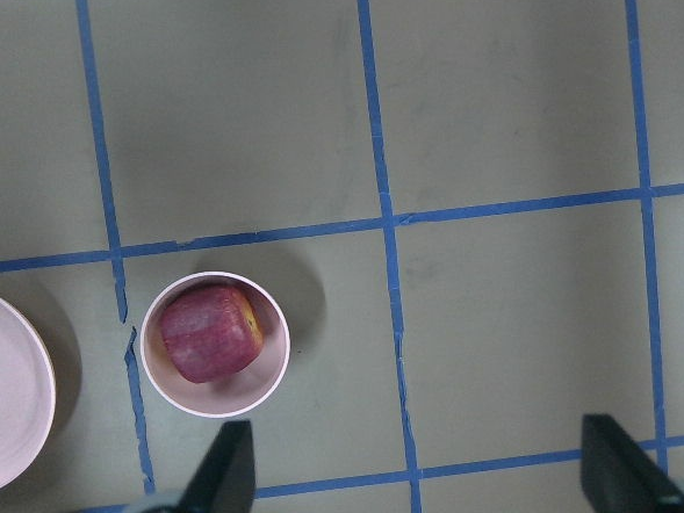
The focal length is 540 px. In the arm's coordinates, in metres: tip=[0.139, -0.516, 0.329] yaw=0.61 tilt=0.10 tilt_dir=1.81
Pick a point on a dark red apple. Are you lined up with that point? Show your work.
Dark red apple: pixel (213, 338)
Where the gripper would land: (378, 296)
Gap right in the picture ≈ -0.133 m
Gap up in the picture ≈ -0.023 m
Picture right, in the arm's axes = (cos(yaw), sin(yaw)) = (cos(0.61), sin(0.61)) = (0.820, 0.573)
Picture up, in the arm's axes = (-sin(yaw), cos(yaw)) = (-0.573, 0.820)
Move = gap right * picture right + gap up * picture up = -0.133 * (0.820, 0.573) + (-0.023) * (-0.573, 0.820) = (-0.096, -0.095) m
Target = tip + move = (0.139, -0.516) + (-0.096, -0.095) = (0.043, -0.611) m
Distance to move = sqrt((-0.096)^2 + (-0.095)^2) = 0.135 m
Lined up (within 0.02 m)? 0.135 >= 0.02, so no
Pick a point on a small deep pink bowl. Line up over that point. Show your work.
Small deep pink bowl: pixel (230, 396)
Where the gripper would land: (378, 296)
Gap right in the picture ≈ -0.129 m
Gap up in the picture ≈ -0.080 m
Picture right, in the arm's axes = (cos(yaw), sin(yaw)) = (cos(0.61), sin(0.61)) = (0.820, 0.573)
Picture up, in the arm's axes = (-sin(yaw), cos(yaw)) = (-0.573, 0.820)
Move = gap right * picture right + gap up * picture up = -0.129 * (0.820, 0.573) + (-0.080) * (-0.573, 0.820) = (-0.060, -0.140) m
Target = tip + move = (0.139, -0.516) + (-0.060, -0.140) = (0.079, -0.656) m
Distance to move = sqrt((-0.060)^2 + (-0.140)^2) = 0.152 m
Lined up before the move (within 0.02 m)? 0.152 >= 0.02, so no
